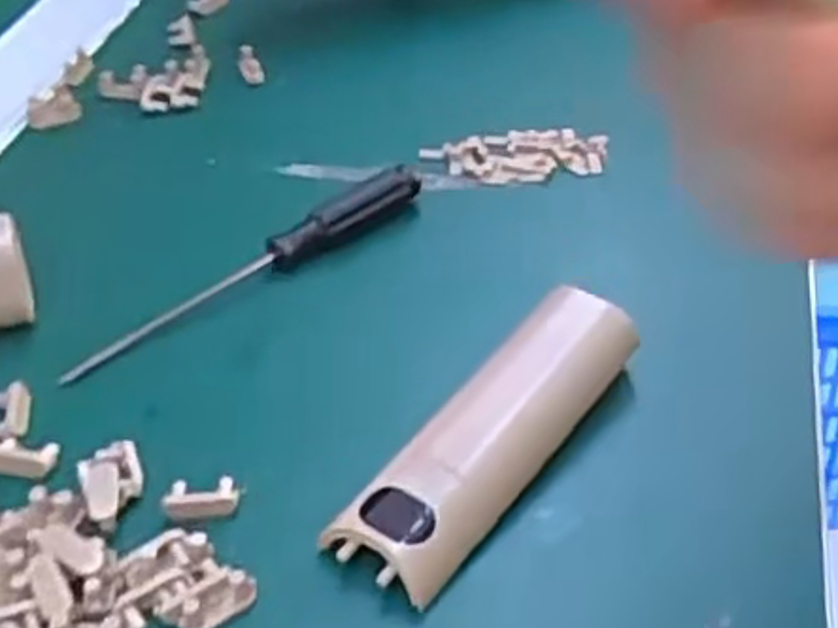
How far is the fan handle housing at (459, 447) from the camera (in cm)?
30.5
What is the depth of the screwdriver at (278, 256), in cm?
36.0
